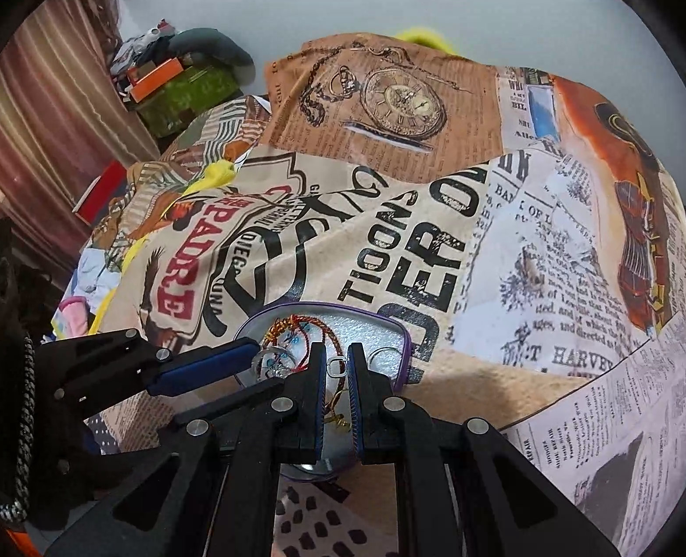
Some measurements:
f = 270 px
How far away from the viewer does point (260, 426) sit?
6.6 centimetres

What's the spatial distance between point (260, 426) and point (472, 185)?
20.9 centimetres

Pick the farther one: point (115, 333) or point (472, 185).
Point (472, 185)

quick check: point (207, 132) or point (432, 323) closer to cam?
Point (432, 323)

point (477, 427) or point (414, 289) nearer to camera
Point (477, 427)

